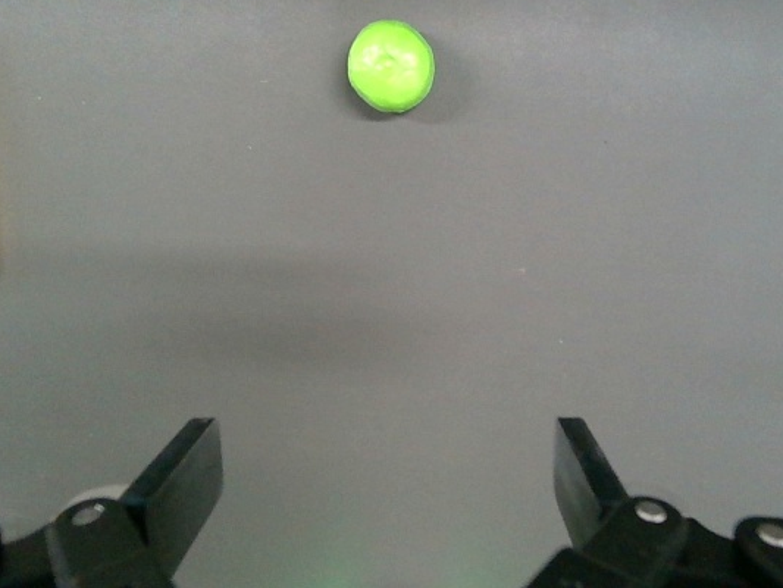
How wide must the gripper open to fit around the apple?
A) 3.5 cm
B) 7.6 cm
B) 7.6 cm
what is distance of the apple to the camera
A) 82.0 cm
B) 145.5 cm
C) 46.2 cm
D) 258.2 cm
C) 46.2 cm
